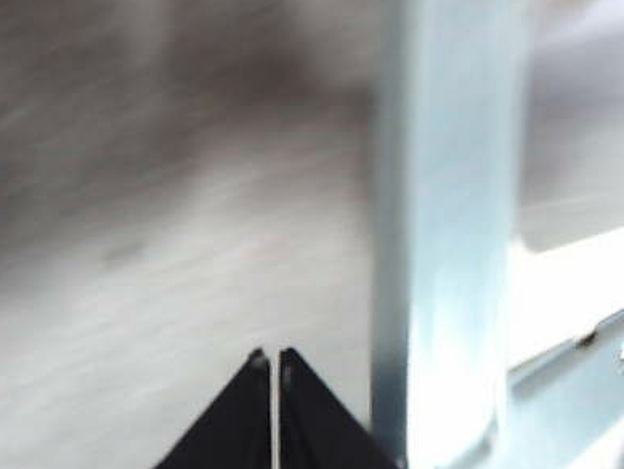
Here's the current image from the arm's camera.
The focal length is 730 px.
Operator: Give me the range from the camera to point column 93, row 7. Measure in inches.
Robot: 4.8
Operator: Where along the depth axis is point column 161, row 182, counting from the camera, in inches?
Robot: 5.6
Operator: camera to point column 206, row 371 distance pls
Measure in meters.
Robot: 0.168
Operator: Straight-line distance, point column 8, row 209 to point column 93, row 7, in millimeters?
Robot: 37
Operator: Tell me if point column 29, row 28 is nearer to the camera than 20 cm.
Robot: Yes.
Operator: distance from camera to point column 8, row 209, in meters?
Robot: 0.121
